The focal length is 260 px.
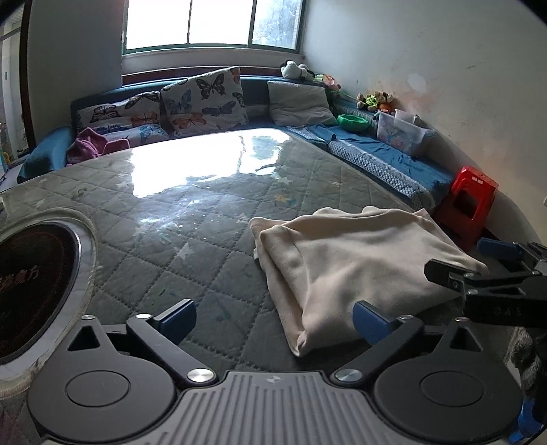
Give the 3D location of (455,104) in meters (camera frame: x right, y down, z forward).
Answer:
(1.361, -1.036, 1.344)

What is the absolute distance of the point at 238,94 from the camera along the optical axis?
65.69 inches

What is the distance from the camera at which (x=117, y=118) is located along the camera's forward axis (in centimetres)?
127.9

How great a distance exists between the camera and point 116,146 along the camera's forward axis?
43.57 inches

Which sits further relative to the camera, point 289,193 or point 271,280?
point 289,193

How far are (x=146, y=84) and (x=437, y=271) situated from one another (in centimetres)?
201.2

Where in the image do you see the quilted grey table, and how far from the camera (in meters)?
(191, 219), 0.304 meters

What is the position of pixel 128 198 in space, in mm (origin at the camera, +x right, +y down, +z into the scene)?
(-219, -65, 332)

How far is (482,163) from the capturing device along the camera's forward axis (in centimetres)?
132.9

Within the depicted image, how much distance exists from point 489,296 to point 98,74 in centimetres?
212.3

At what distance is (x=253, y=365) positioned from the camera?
0.174 meters

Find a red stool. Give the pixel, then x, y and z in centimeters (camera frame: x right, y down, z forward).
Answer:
(472, 202), at (130.7, -25.9, 129.4)

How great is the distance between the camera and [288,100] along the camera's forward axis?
1.888 metres

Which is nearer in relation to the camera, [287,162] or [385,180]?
[287,162]

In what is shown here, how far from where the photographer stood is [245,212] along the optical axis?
0.328 meters

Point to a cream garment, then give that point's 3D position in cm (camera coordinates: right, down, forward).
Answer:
[356, 264], at (7.5, 2.1, 22.5)

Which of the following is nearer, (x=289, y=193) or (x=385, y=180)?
(x=289, y=193)

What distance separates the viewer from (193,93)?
1500 millimetres

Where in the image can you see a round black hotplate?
[31, 284]

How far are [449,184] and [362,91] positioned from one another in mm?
1297

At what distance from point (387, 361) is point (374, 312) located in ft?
0.153
